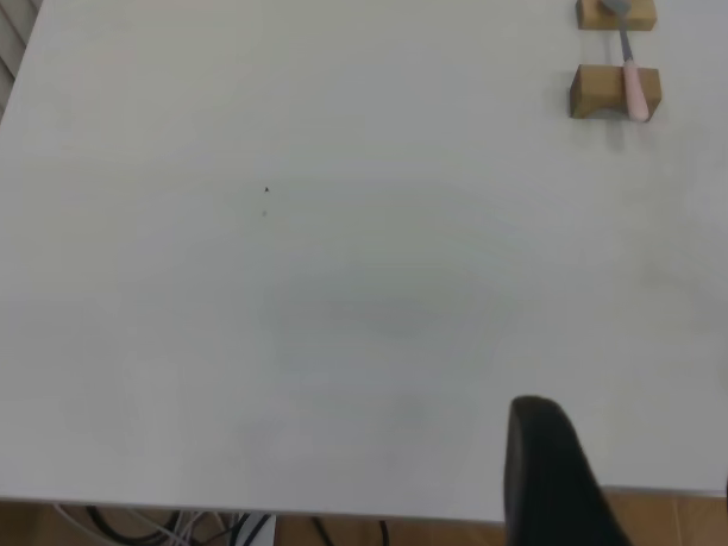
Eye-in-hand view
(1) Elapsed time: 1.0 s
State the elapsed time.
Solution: 1.0 s
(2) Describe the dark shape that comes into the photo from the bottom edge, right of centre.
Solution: It is a blurry, black, finger-like shape with a rounded tip.
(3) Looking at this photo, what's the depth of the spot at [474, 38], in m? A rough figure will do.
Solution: 0.62 metres.
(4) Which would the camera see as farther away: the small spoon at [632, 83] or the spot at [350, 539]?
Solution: The spot at [350, 539].
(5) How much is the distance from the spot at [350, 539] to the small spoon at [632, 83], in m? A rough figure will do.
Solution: 1.12 metres.
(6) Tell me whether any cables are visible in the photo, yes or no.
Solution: Yes, there are cables visible.
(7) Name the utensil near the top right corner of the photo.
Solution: It looks like a spoon.
